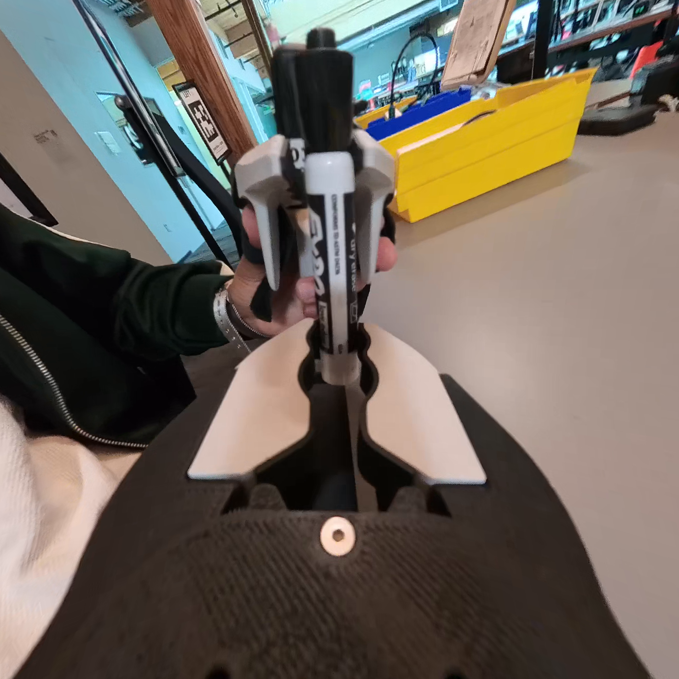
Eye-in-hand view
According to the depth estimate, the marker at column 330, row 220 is 98mm from the camera.
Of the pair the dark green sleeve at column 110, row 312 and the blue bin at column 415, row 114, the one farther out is the blue bin.
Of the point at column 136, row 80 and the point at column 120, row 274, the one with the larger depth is the point at column 136, row 80.
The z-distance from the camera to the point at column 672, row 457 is 140mm.
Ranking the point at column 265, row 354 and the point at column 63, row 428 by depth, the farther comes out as the point at column 63, row 428.
